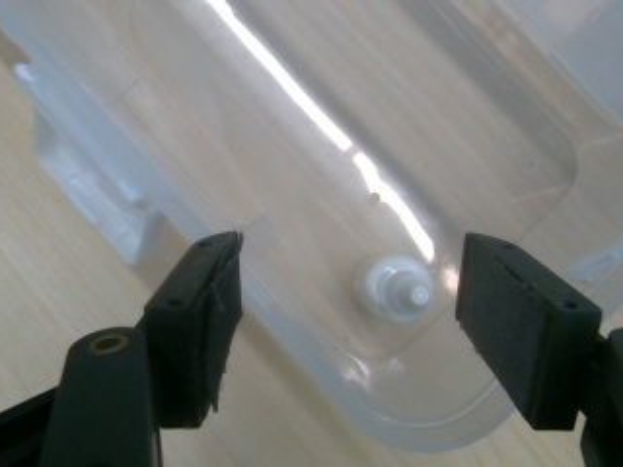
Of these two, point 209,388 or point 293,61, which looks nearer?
point 209,388

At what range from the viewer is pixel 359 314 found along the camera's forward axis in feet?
0.77

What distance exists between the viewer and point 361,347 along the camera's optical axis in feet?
0.77

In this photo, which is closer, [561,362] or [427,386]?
[561,362]

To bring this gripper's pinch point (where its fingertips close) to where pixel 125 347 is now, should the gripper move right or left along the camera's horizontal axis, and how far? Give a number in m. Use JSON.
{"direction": "left", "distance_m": 0.037}

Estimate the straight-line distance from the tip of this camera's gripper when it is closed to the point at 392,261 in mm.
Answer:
131

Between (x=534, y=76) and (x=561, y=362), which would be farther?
(x=534, y=76)

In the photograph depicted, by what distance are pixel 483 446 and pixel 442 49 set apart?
0.23 metres

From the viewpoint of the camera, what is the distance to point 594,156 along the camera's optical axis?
24.4 cm

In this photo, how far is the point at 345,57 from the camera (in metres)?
0.24

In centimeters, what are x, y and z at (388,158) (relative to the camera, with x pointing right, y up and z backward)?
(4.4, 4.3, -24.2)

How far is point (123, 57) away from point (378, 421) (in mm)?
252

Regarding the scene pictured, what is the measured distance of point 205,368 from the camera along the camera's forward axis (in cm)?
7.4

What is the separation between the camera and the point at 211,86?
0.24 metres

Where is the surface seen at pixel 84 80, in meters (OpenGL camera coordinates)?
(-0.131, 0.088, -0.243)

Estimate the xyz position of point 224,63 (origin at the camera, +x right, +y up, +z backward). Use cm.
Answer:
(-5.0, 9.9, -24.4)

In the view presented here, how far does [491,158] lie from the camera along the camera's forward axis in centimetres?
24.3

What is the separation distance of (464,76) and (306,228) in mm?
128

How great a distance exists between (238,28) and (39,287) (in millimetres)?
185

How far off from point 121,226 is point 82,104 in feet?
0.19

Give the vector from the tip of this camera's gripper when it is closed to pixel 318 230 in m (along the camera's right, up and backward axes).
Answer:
(-0.005, 0.008, -0.126)

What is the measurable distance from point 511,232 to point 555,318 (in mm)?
187

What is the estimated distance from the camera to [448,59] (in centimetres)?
24.6

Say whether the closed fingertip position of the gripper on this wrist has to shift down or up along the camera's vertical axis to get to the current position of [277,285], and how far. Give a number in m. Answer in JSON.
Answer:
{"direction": "down", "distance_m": 0.022}

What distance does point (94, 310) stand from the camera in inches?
9.18
